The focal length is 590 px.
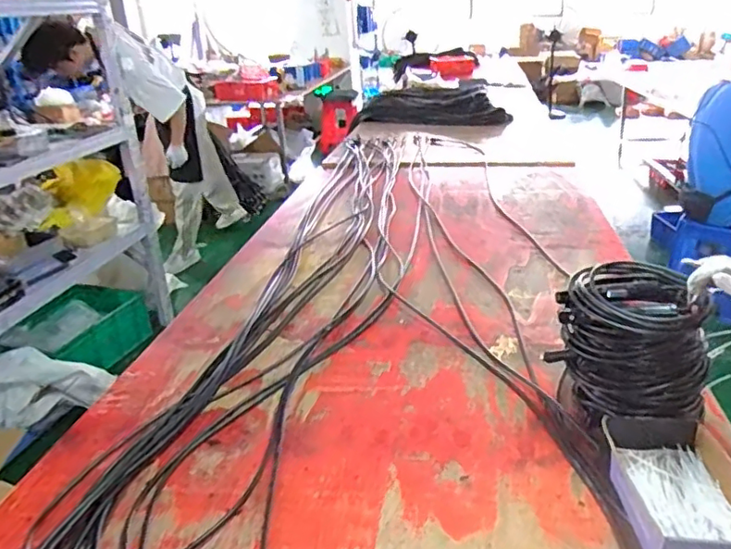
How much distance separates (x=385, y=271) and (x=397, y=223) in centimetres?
38.6

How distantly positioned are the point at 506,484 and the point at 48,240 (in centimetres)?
196.3

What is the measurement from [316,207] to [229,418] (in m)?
1.15

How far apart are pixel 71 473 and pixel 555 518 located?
2.572 feet

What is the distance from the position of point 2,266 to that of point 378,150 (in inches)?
61.56

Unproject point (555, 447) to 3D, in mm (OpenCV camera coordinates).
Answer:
(336, 300, 1016)

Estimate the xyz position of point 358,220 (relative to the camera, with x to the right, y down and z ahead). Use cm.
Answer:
(-1.3, -19.0, 204.6)

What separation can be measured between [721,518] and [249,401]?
2.756 feet

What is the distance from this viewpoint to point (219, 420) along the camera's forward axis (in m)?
1.17

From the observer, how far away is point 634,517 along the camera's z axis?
83.4cm

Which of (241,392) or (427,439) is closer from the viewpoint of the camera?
(427,439)

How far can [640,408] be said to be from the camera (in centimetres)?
96.1

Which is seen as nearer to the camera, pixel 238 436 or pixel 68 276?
pixel 238 436

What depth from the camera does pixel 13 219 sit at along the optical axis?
2282 millimetres

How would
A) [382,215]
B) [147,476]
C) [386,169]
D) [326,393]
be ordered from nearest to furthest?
[147,476]
[326,393]
[382,215]
[386,169]

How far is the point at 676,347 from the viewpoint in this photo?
0.94m

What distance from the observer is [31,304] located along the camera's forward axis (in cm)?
217.5

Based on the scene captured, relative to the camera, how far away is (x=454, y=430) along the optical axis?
1085mm

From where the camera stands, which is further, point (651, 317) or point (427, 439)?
point (427, 439)

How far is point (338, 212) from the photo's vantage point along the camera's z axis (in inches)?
84.50

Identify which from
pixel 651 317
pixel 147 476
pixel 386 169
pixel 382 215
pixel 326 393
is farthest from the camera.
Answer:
pixel 386 169

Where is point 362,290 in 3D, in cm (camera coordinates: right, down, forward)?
(0.1, 3.9, 160.3)

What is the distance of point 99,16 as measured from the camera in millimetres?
2344
